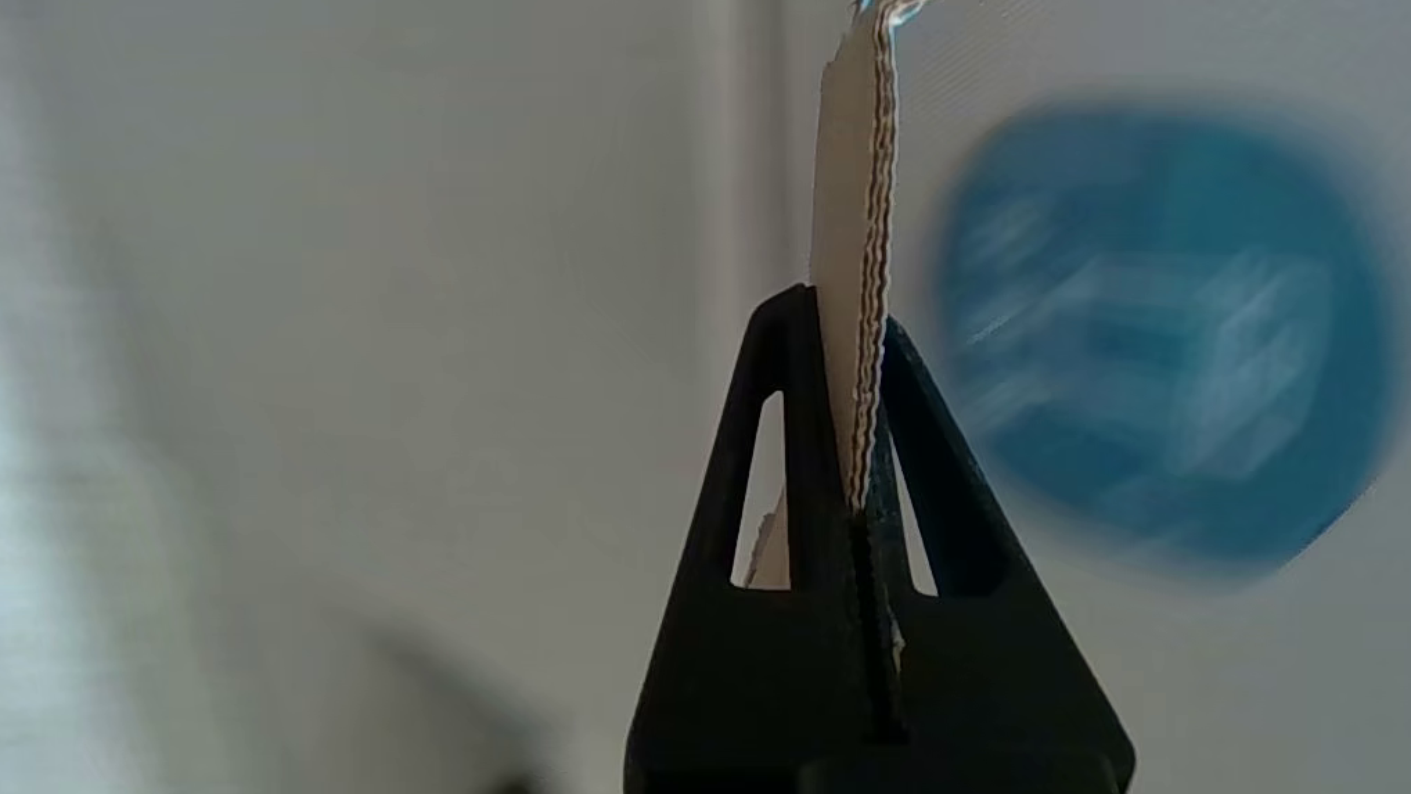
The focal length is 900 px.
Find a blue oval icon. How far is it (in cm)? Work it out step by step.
Pixel: (1166, 336)
Endpoints: (939, 245), (1392, 408)
Size in the image = √((1392 − 939)² + (408 − 245)²) = 481 px
True size ≈ 9.2 cm
Distance from the camera = focal length × true size ÷ size in the image = 900 × 9.2 ÷ 481 = 17.2 cm
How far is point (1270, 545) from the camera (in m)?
0.180
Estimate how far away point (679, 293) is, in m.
0.256
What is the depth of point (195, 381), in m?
0.549
